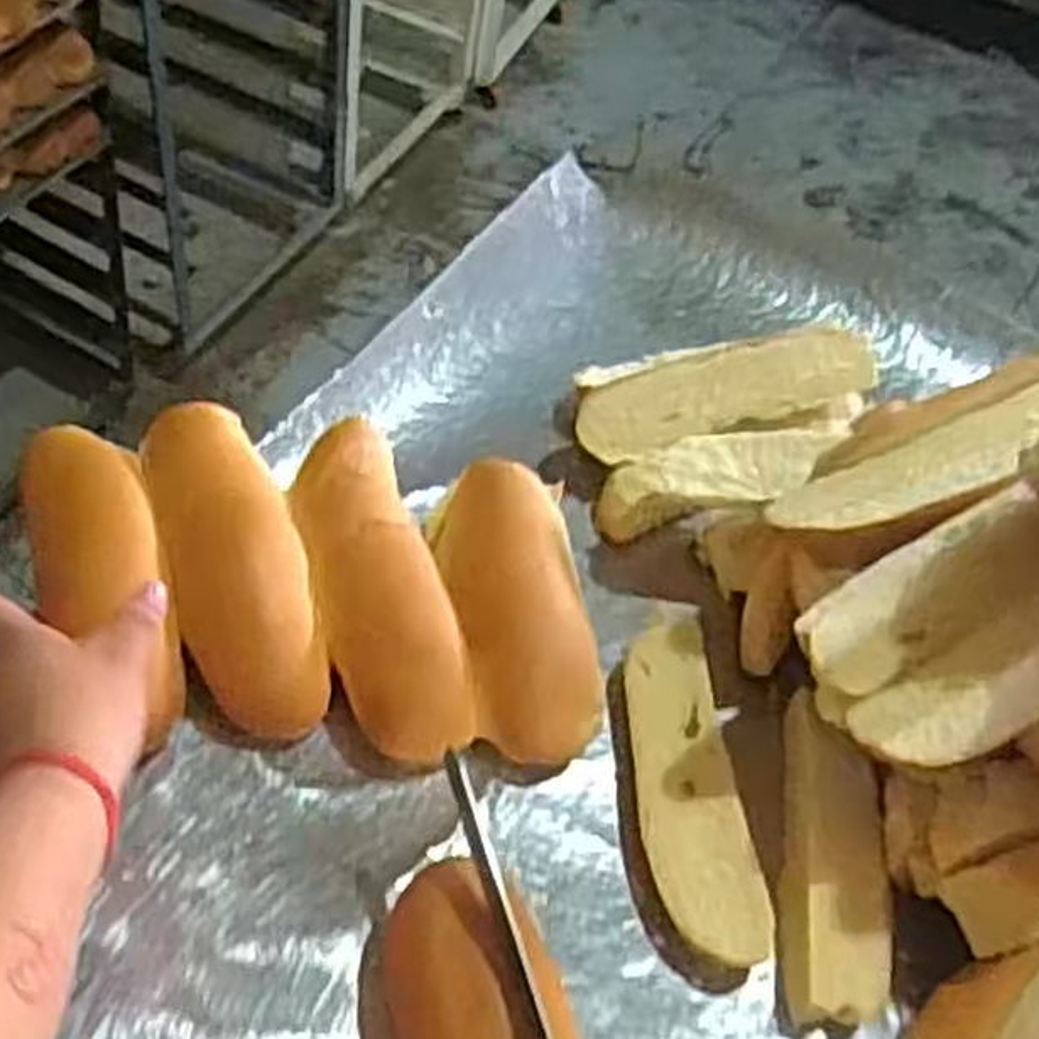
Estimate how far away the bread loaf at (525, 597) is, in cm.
55.8
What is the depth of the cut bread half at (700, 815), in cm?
52.8
